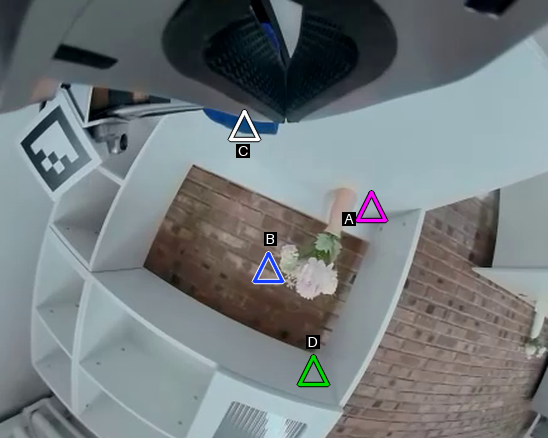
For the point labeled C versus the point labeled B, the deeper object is the point labeled B.
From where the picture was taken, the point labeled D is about eighteen inches away.
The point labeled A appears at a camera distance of twenty inches.
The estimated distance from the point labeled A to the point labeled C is eighteen inches.
